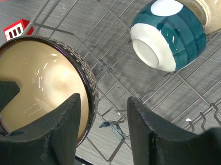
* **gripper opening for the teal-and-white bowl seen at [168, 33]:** 0.102 m
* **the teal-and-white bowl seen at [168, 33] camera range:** 0.239 m
